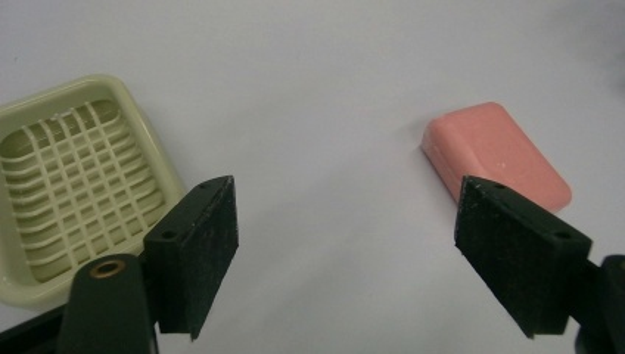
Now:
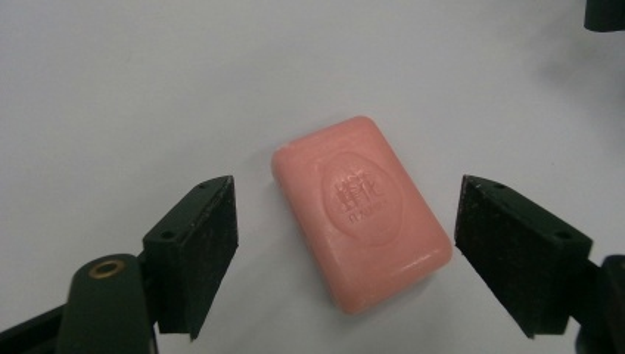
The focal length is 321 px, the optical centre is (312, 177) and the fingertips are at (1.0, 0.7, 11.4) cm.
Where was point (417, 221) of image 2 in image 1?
[543, 173]
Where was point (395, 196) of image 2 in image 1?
[524, 155]
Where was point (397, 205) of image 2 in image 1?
[526, 161]
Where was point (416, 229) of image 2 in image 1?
[542, 178]
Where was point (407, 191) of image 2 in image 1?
[533, 152]
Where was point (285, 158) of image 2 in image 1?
[443, 124]
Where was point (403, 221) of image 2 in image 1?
[531, 171]
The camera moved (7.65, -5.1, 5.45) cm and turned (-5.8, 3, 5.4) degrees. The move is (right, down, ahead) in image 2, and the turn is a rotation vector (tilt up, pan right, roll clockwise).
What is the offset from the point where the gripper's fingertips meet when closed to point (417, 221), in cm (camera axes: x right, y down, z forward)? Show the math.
Match in image 1: (543, 173)
Lens distortion: small
Without the rotation = (543, 173) rotated by (5.8, -3, -5.4) degrees = (518, 121)
Disparity in x = 518 - 417 = 101 px
Pixels from centre = 518 - 312 = 206 px
Depth = (focal length · move right - pixels from centre · move ahead) / disparity = (321 · 7.65 - 206 · 5.45) / 101 = (2455.65 - 1122.7) / 101 = 1332.95 / 101 = 13.2 cm
Right of the camera = (x - centre x) · depth / focal length = (417 - 312) · 13.2 / 321 = 4.3 cm
Down from the camera = (y - centre y) · depth / focal length = (221 - 177) · 13.2 / 321 = 1.8 cm
Offset = (right, down, depth) - fingertips = (4.3, 1.8, 13.2) - (1.0, 0.7, 11.4) = (3.3, 1.1, 1.8) cm
If I closed now, would that point be between the fingertips? no
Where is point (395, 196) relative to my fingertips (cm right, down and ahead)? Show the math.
Match in image 1: (524, 155)
Lens distortion: small
Without the rotation = (524, 155) rotated by (5.8, -3, -5.4) degrees = (499, 104)
Disparity in x = 499 - 395 = 104 px
Pixels from centre = 499 - 312 = 187 px
Depth = (focal length · move right - pixels from centre · move ahead) / disparity = (321 · 7.65 - 187 · 5.45) / 104 = (2455.65 - 1019.15) / 104 = 1436.5 / 104 = 13.8 cm
Right of the camera = (x - centre x) · depth / focal length = (395 - 312) · 13.8 / 321 = 3.6 cm
Down from the camera = (y - centre y) · depth / focal length = (196 - 177) · 13.8 / 321 = 0.8 cm
Offset = (right, down, depth) - fingertips = (3.6, 0.8, 13.8) - (1.0, 0.7, 11.4) = (2.6, 0.1, 2.4) cm
If I closed now, would that point be between the fingertips? no
